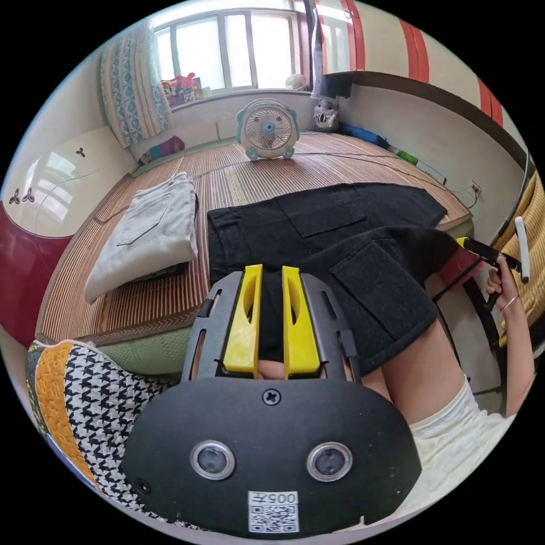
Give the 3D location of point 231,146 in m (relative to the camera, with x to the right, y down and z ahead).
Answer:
(-0.369, -1.108, 1.060)

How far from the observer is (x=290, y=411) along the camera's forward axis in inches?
1.72

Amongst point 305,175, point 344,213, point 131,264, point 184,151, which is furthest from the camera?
point 184,151

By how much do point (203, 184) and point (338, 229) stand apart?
2.006 ft

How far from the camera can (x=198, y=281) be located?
35.3cm

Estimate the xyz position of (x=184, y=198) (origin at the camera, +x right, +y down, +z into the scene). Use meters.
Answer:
(-0.228, -0.199, 0.339)

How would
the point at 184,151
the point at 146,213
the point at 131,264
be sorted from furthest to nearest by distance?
the point at 184,151 > the point at 146,213 > the point at 131,264

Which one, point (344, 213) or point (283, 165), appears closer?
point (344, 213)

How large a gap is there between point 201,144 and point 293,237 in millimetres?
1805

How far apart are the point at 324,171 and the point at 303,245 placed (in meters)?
0.51

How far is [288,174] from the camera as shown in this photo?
0.62 m

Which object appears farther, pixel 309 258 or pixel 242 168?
pixel 242 168

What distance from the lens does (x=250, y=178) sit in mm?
608

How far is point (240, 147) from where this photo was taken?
0.97 m

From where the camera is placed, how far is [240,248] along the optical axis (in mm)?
367

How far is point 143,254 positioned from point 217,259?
0.16 meters

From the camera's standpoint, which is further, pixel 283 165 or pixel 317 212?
pixel 283 165

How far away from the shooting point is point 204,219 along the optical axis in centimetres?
45.9

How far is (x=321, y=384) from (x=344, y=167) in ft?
3.07

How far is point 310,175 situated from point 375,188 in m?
0.29

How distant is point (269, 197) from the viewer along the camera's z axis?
508 mm

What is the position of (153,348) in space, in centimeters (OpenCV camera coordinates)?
(-27.7, 16.2, 28.0)

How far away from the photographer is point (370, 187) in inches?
21.54
